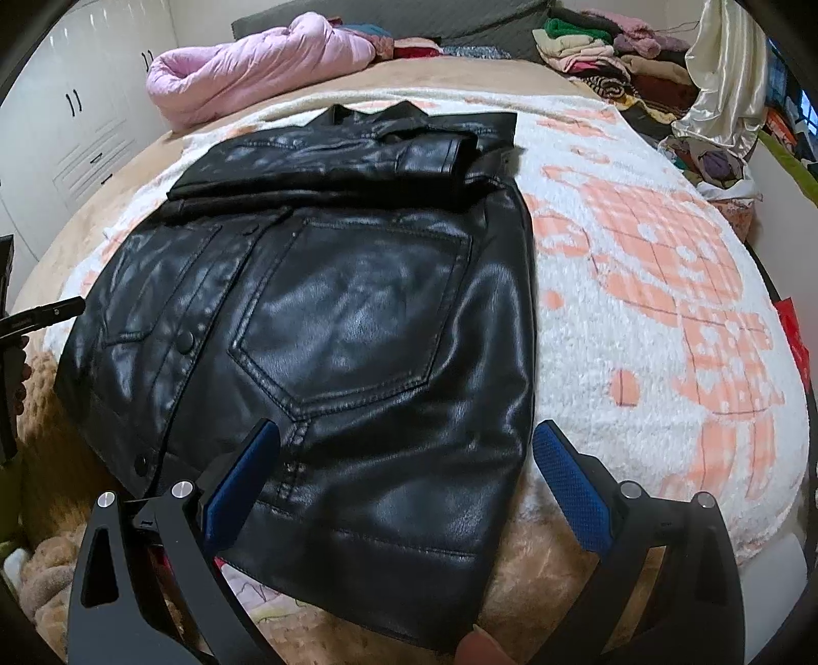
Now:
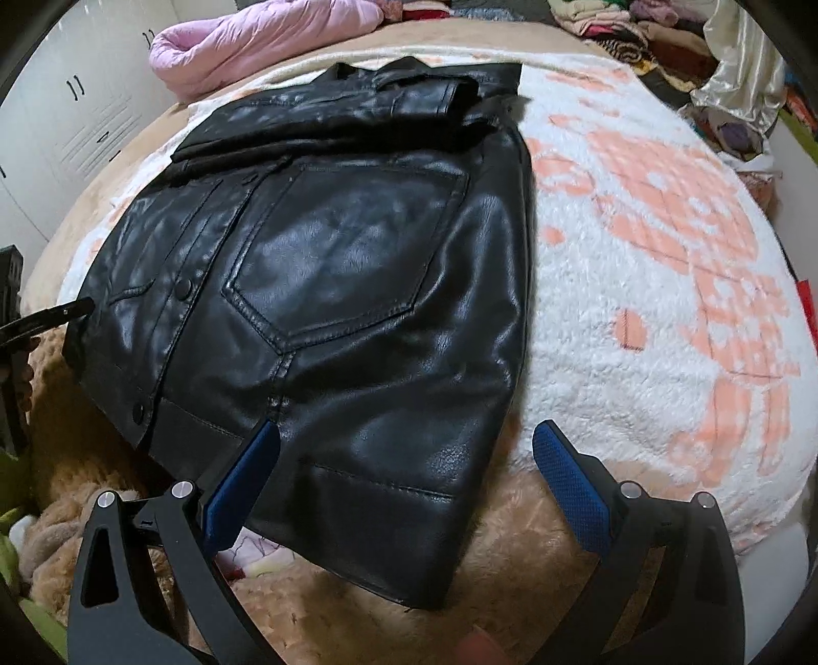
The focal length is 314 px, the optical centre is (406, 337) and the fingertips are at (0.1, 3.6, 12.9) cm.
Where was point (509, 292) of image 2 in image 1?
[519, 365]
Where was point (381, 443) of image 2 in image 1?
[403, 511]
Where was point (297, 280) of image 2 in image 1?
[307, 345]
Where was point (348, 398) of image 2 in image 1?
[367, 466]
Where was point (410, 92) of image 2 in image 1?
[413, 147]
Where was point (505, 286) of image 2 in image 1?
[514, 359]
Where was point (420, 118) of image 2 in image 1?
[424, 177]
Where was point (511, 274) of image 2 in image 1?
[519, 347]
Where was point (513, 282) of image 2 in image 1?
[521, 355]
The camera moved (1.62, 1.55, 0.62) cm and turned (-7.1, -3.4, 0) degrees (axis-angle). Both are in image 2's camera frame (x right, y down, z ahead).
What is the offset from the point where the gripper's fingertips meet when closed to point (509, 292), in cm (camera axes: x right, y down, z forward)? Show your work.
Match in image 1: (519, 365)
Lens distortion: too large to triangulate
Depth by eye ≈ 13.5 cm
Right of the camera ≈ 4.7 cm
Down from the camera ≈ -2.0 cm
From the fingertips = (right, down, depth) − fingertips = (4.7, -2.0, 13.5) − (0.1, 3.6, 12.9) = (4.6, -5.6, 0.6) cm
Would closing now pinch that exact spot? no
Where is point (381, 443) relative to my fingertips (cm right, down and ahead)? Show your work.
Match in image 1: (403, 511)
Lens distortion: large, but it mostly cancels out here
With the camera's turn undone = (403, 511) rotated by (7.1, 3.4, 0) degrees = (421, 463)
Disparity in x = 421 − 381 = 40 px
Pixels from centre = 421 − 406 = 15 px
Depth = (focal length × move right − pixels from centre × move ahead) / disparity = (314 × 1.62 − 15 × 0.62) / 40 = (508.68 − 9.3) / 40 = 499.38 / 40 = 12.5 cm
Right of the camera ≈ -1.0 cm
Down from the camera ≈ 4.4 cm
From the fingertips = (right, down, depth) − fingertips = (-1.0, 4.4, 12.5) − (0.1, 3.6, 12.9) = (-1.1, 0.8, -0.4) cm
Would closing now pinch that exact spot? yes
